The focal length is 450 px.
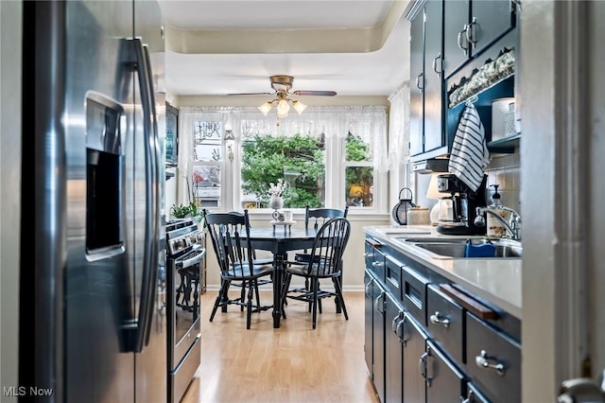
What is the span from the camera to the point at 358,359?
3.10m

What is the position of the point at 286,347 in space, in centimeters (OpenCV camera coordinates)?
(-12, 110, 336)

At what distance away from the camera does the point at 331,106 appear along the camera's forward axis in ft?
17.5

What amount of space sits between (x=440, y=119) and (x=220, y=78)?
9.11 ft

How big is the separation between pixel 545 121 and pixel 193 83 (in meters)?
4.56

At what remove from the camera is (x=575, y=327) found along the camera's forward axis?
57 cm

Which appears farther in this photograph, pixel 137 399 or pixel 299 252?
pixel 299 252

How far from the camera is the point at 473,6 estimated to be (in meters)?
1.85

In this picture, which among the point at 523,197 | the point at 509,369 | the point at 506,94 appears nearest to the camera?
the point at 523,197

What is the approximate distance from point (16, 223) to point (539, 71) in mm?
1024

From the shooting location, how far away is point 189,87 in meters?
4.95

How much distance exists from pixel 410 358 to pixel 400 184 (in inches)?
134

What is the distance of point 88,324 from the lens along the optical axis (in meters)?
1.07

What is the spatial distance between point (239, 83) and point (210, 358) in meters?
2.82

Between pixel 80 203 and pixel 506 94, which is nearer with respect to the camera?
pixel 80 203

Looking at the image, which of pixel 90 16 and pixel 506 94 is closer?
pixel 90 16

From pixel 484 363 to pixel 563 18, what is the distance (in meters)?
0.76

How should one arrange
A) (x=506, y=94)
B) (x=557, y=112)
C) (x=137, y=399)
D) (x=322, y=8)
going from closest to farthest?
(x=557, y=112) < (x=137, y=399) < (x=506, y=94) < (x=322, y=8)

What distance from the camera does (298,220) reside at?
5387 mm

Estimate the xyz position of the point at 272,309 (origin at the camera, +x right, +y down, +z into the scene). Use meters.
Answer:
(-0.29, 1.04, 4.29)

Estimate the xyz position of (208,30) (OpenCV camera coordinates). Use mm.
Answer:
(-772, -1400, 3668)

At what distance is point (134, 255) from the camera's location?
4.25ft

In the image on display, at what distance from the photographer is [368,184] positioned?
546 centimetres
